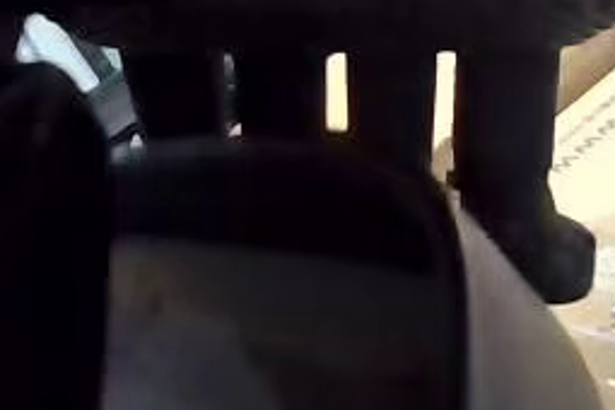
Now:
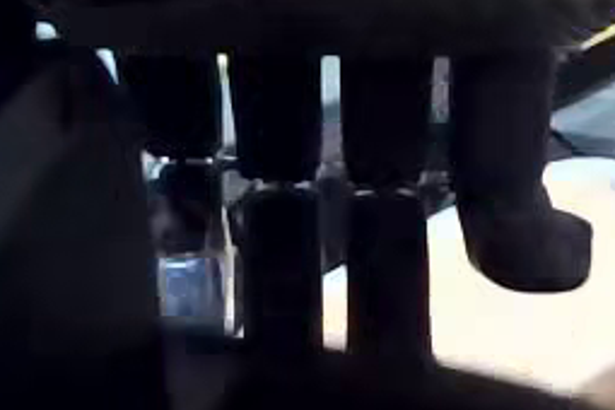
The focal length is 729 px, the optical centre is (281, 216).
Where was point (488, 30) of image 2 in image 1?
on the gripper
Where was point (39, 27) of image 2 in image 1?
on the gripper
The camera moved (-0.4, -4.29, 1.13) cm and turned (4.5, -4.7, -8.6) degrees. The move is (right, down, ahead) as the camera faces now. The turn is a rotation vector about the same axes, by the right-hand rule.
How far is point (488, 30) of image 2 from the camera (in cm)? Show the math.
Same point in image 1: it moves with the camera, so can't triangulate
Depth by eye ~ 6.8 cm
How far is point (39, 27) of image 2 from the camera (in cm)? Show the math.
Same point in image 1: it moves with the camera, so can't triangulate
Depth by eye ~ 6.0 cm
